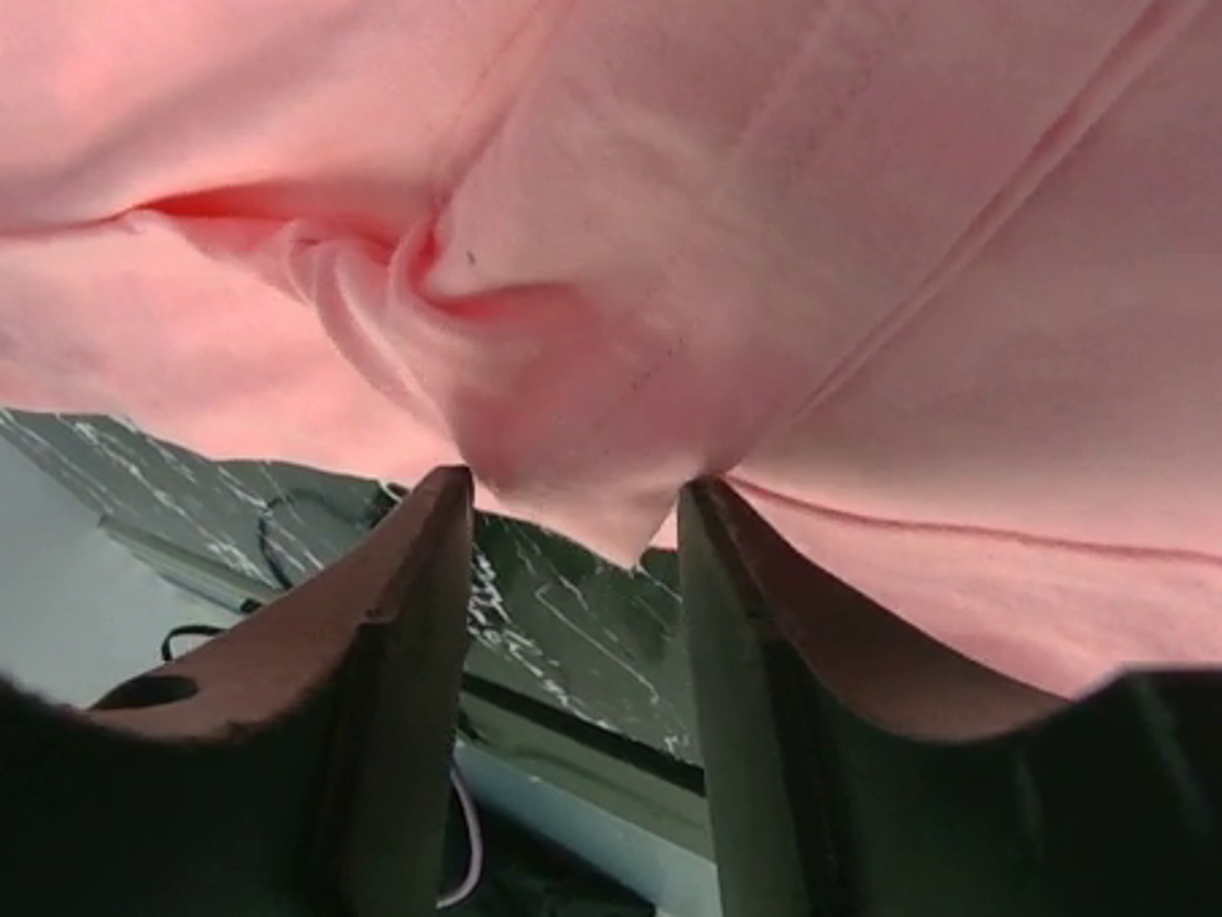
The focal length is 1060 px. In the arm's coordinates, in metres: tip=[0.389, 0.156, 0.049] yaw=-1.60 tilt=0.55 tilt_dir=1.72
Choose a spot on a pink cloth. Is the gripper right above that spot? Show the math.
Pink cloth: at (883, 106)
Spot straight below the gripper: (609, 431)
Error right in the picture ≈ 0.022 m
Error up in the picture ≈ 0.060 m
Picture right, in the arm's axes = (cos(yaw), sin(yaw)) = (cos(-1.60), sin(-1.60)) = (-0.029, -1.000)
Picture up, in the arm's axes = (-sin(yaw), cos(yaw)) = (1.000, -0.029)
Move = error right * picture right + error up * picture up = 0.022 * (-0.029, -1.000) + 0.060 * (1.000, -0.029) = (0.059, -0.024) m
Goal = tip + move = (0.389, 0.156) + (0.059, -0.024) = (0.448, 0.132) m
Length of the move = sqrt(0.059^2 + (-0.024)^2) = 0.064 m
Lined up (within 0.02 m)? 0.064 >= 0.02, so no
